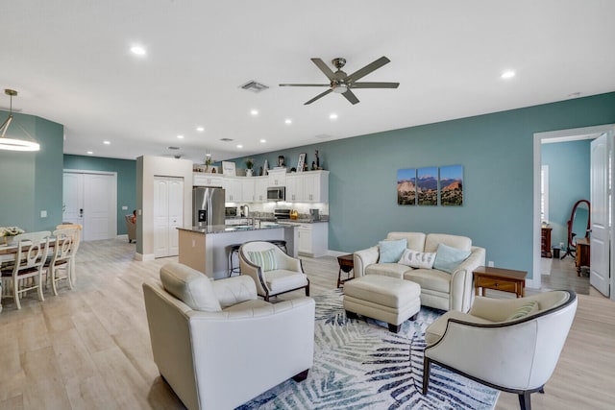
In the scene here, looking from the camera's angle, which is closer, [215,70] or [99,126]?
[215,70]

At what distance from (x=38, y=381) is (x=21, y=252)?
7.35ft

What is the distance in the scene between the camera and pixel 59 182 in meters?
5.61

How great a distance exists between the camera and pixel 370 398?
2.05 metres

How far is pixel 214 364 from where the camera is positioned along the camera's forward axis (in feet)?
5.50

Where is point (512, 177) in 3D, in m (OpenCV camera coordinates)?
(3.41, -0.46, 4.79)

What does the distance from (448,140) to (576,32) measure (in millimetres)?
2880

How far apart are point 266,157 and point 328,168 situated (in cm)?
244

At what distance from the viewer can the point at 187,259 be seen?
17.5ft

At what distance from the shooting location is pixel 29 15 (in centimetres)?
238

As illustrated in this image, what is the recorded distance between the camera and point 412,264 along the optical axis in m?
4.11

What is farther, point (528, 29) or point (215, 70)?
point (215, 70)

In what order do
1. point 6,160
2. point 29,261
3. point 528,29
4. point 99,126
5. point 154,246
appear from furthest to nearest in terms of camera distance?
point 154,246 > point 99,126 > point 6,160 > point 29,261 > point 528,29

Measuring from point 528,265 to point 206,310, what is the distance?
5.07m

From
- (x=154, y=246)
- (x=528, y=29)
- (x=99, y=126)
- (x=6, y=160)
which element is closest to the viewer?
(x=528, y=29)

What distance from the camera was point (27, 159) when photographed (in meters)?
5.14

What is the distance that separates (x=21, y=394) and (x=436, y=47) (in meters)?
4.54

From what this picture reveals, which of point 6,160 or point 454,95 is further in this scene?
point 6,160

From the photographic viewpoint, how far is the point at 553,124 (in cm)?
446

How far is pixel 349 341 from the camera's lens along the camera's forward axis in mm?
2885

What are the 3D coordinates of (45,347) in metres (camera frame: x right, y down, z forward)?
(-2.51, 1.37, 2.77)

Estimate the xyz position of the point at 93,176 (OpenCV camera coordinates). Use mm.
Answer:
(-7417, -1000, 9992)

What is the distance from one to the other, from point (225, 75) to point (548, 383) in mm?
4335
